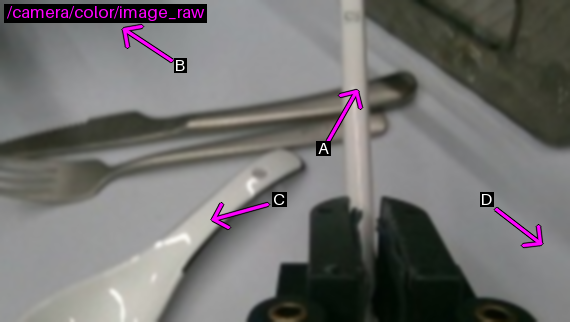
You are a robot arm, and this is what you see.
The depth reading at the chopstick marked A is 111 millimeters.
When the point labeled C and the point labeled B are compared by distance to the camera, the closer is the point labeled C.
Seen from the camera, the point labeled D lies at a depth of 169 millimeters.
